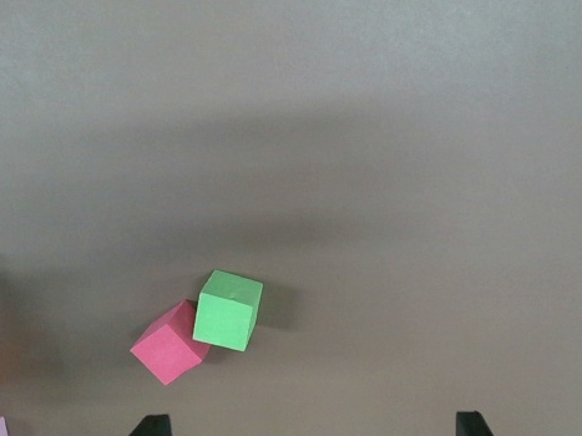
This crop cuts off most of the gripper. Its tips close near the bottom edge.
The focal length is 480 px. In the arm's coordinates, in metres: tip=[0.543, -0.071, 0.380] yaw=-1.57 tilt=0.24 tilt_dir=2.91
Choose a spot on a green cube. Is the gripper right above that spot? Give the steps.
Green cube: pixel (228, 302)
Spot straight below the gripper: (352, 179)
Gap right in the picture: about -0.130 m
Gap up in the picture: about -0.121 m
Picture right, in the arm's axes = (cos(yaw), sin(yaw)) = (cos(-1.57), sin(-1.57)) = (0.001, -1.000)
Picture up, in the arm's axes = (-sin(yaw), cos(yaw)) = (1.000, 0.001)
Move = gap right * picture right + gap up * picture up = -0.130 * (0.001, -1.000) + (-0.121) * (1.000, 0.001) = (-0.121, 0.130) m
Target = tip + move = (0.543, -0.071) + (-0.121, 0.130) = (0.422, 0.059) m
Length of the move = sqrt((-0.121)^2 + 0.130^2) = 0.178 m
Lined up (within 0.02 m)? 0.178 >= 0.02, so no
